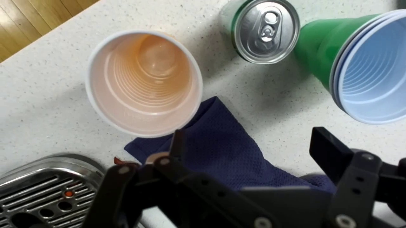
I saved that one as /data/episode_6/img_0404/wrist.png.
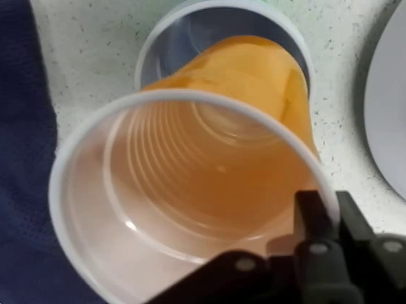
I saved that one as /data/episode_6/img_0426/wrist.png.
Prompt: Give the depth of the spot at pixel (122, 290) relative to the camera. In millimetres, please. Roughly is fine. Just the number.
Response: 177

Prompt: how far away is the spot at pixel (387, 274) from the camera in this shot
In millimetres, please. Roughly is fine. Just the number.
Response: 113

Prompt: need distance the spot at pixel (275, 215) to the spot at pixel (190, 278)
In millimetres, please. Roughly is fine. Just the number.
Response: 106

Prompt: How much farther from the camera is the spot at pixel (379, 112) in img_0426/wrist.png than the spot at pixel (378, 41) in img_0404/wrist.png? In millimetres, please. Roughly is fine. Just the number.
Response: 168

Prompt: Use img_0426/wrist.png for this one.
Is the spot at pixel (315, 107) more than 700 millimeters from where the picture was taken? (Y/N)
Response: N

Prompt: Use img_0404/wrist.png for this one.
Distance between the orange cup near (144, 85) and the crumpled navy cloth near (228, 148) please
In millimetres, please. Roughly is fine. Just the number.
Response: 153

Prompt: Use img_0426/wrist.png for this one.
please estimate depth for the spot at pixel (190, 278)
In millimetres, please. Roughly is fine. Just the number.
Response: 115

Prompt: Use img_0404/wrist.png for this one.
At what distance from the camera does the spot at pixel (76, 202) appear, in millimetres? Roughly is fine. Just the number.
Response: 337

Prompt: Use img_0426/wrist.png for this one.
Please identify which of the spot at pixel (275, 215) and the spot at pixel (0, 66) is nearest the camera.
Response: spot at pixel (275, 215)

